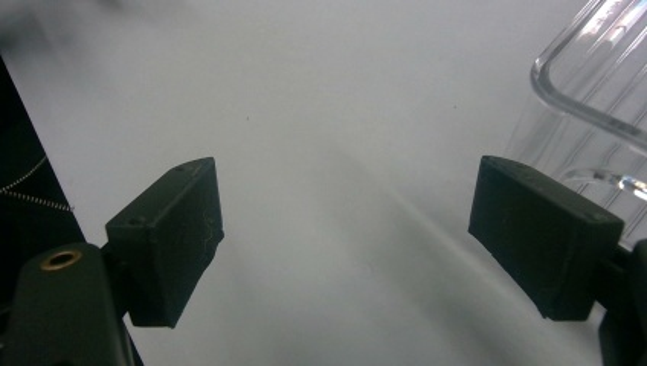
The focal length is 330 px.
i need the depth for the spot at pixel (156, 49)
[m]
The distance between the lens and the spot at pixel (156, 49) is 0.24 m.
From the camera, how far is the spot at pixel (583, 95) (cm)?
From where the picture was taken, the spot at pixel (583, 95) is about 15 cm away.
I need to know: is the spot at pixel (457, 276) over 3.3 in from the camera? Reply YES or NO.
YES
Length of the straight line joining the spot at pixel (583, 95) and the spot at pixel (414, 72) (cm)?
The distance separating the spot at pixel (583, 95) and the spot at pixel (414, 72) is roughly 8 cm.
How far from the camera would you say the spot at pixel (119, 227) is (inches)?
From the lens, the spot at pixel (119, 227) is about 3 in away.
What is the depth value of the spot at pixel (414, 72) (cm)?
The distance from the camera to the spot at pixel (414, 72) is 17 cm.
